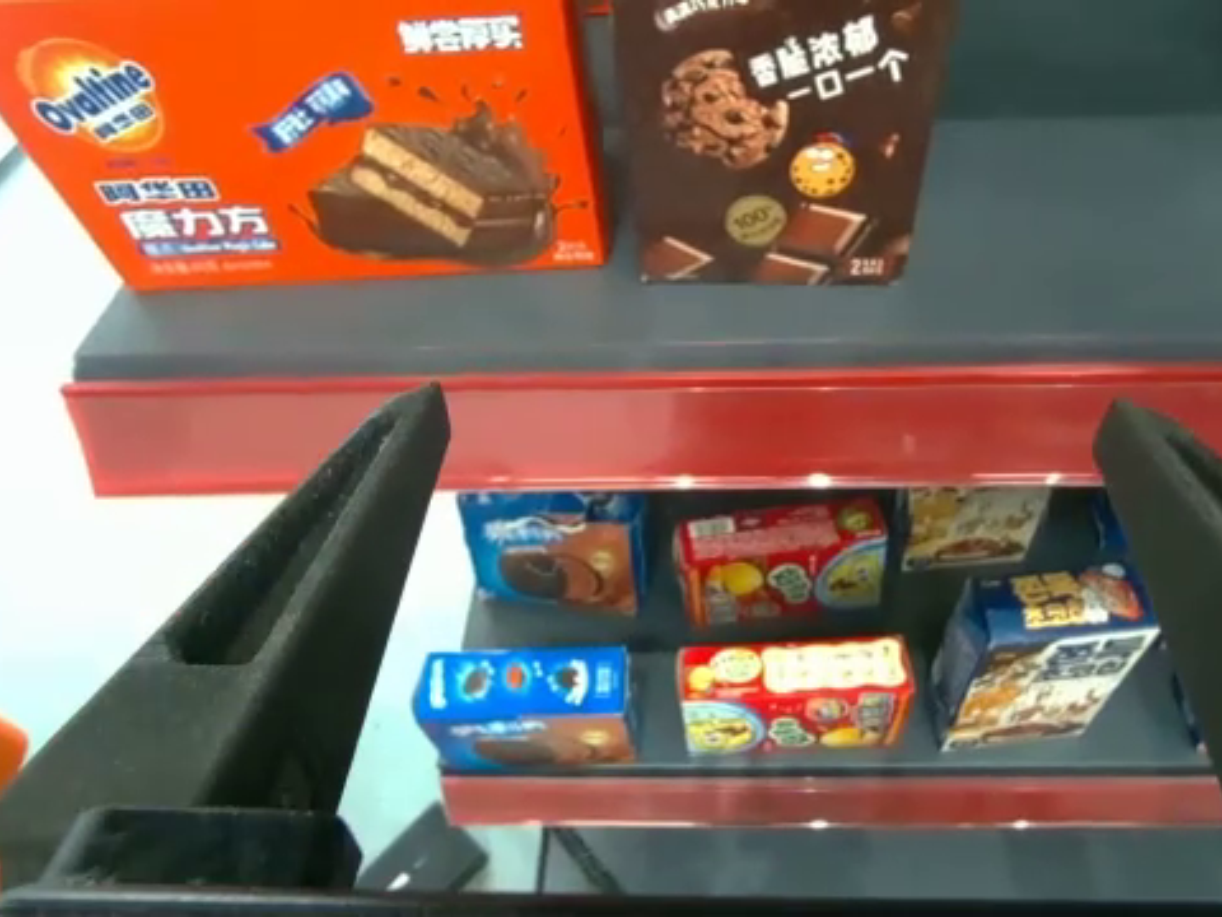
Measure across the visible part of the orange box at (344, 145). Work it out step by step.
True size ≈ 16.7 cm
Edges: (21, 145), (596, 145)
Size in the image = 596 − 21 = 575 px
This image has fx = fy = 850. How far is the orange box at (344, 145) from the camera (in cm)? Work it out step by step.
Distance from the camera = focal length × true size / size in the image = 850 × 16.7 / 575 = 24.7 cm
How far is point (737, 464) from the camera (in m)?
0.262
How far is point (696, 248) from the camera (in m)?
0.260
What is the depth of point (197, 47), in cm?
22.1
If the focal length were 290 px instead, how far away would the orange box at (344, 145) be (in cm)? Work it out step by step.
Distance from the camera = focal length × true size / size in the image = 290 × 16.7 / 575 = 8.4 cm
